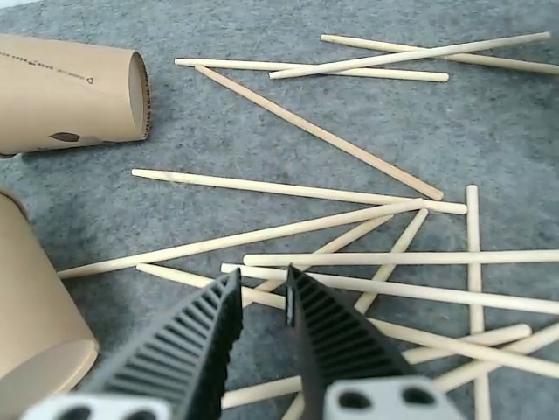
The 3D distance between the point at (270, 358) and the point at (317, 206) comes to 80mm.
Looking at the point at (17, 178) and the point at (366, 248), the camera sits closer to the point at (366, 248).
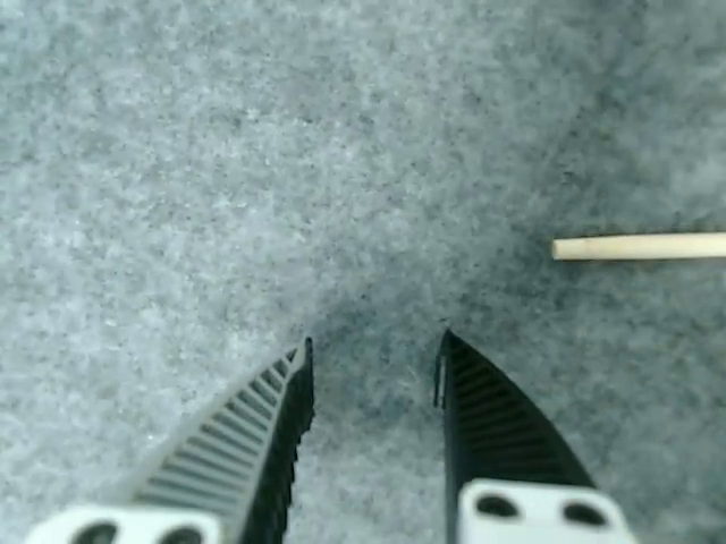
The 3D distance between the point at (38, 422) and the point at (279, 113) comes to 128mm.
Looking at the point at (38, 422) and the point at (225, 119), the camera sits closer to the point at (225, 119).
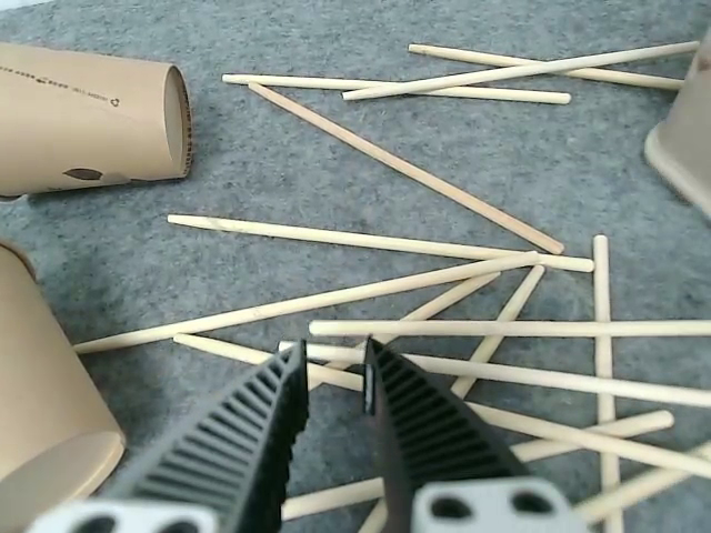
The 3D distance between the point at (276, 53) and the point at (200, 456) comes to 241mm.
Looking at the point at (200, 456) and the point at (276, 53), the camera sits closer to the point at (200, 456).
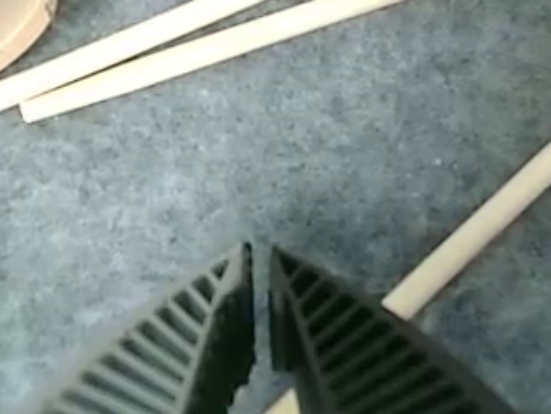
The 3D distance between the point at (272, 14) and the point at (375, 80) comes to 25mm.
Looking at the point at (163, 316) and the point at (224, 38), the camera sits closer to the point at (163, 316).
